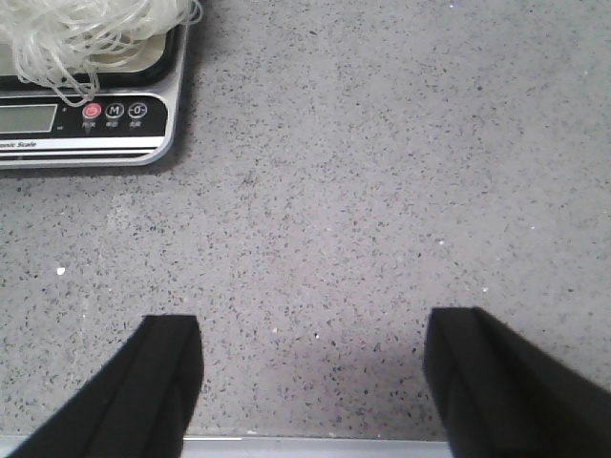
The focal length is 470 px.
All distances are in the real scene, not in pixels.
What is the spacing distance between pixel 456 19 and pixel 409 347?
0.25 m

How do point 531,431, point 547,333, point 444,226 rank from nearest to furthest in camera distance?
point 531,431, point 547,333, point 444,226

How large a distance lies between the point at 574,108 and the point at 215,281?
0.26 metres

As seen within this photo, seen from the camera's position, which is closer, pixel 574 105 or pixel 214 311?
pixel 214 311

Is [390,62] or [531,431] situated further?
[390,62]

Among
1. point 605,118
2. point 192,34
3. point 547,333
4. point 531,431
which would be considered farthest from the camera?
point 192,34

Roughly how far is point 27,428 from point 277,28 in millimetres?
302

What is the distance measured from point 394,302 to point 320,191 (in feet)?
0.27

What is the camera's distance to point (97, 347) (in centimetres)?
25.7

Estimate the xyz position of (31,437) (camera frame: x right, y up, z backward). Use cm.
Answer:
(-3.9, -3.1, -6.8)

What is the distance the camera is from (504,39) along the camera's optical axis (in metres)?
0.34

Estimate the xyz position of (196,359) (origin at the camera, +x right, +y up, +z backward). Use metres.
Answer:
(-0.023, -0.031, -0.102)

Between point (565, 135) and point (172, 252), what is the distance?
258 mm

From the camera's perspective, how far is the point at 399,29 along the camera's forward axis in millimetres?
352

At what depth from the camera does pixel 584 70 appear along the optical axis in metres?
0.33

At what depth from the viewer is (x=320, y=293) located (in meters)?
0.27

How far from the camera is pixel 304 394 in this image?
242mm

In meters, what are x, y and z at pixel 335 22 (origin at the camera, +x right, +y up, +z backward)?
(0.025, 0.148, -0.358)

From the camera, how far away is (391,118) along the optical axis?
31.6 cm

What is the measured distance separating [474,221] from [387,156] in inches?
2.67

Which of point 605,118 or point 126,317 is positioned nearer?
point 126,317

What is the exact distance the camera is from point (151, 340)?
0.310 feet

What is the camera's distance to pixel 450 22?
35.3cm
